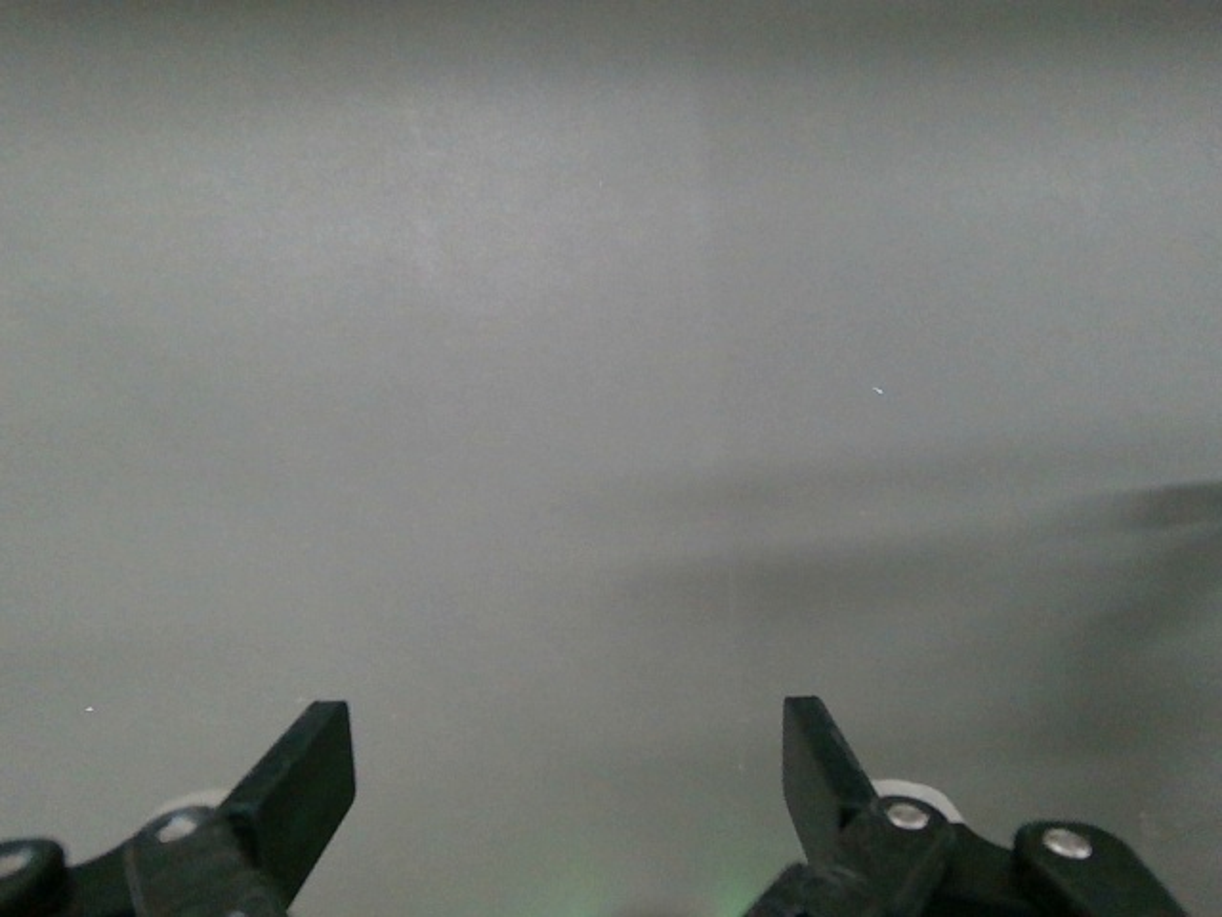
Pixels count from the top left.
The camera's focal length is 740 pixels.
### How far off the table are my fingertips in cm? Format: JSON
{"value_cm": 43.2}

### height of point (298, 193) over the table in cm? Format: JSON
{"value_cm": 0.0}

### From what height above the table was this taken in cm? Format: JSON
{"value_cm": 58.0}

